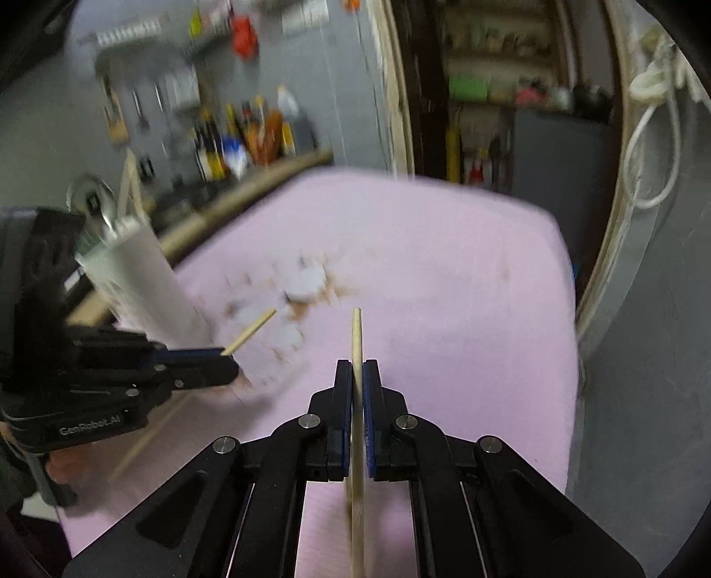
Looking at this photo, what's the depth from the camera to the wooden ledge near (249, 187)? 24.8in
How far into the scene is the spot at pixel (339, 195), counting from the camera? 16.5in
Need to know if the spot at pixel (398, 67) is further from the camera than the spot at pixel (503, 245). yes
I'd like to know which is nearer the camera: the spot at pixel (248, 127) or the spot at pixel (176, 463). the spot at pixel (176, 463)
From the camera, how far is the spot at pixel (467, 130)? 61.3in
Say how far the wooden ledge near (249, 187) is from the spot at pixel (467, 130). 66.4in
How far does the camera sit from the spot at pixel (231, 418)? 6.7in
